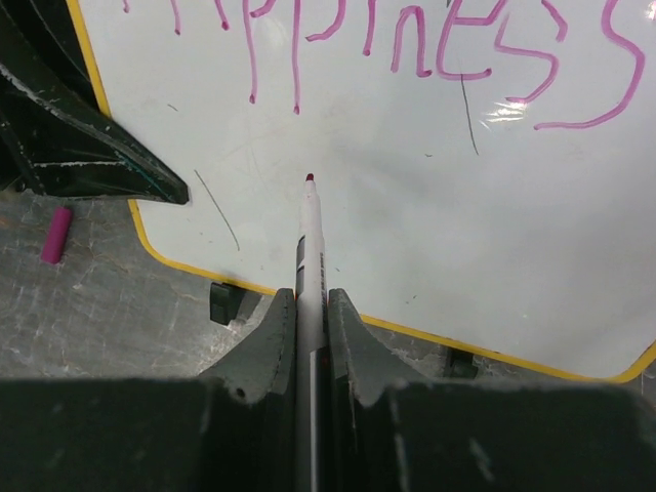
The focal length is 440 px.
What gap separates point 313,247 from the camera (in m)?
0.150

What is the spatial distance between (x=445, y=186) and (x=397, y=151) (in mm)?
27

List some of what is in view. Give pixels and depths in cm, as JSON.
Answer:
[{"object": "white marker", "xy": [310, 257], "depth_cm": 14.7}]

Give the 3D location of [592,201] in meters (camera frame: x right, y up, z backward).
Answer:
(0.107, 0.018, -0.179)

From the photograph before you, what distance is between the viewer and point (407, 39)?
162 millimetres

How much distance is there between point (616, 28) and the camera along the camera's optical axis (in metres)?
0.140

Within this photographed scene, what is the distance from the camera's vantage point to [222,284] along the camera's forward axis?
0.275 meters

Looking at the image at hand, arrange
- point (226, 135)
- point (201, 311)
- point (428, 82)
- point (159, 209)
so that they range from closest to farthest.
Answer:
point (428, 82), point (226, 135), point (159, 209), point (201, 311)

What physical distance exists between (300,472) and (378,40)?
0.148m

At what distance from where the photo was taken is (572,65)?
0.151m

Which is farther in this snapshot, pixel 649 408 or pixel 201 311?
pixel 201 311

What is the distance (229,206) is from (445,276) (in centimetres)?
12.3

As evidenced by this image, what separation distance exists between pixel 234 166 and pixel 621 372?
232 millimetres

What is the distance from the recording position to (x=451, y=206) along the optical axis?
0.203 meters

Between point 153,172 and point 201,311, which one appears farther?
point 201,311

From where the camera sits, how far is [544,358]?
0.810ft

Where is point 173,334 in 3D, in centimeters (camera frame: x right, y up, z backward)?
(-10.8, -6.2, -30.7)

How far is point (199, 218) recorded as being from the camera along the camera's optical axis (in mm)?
259
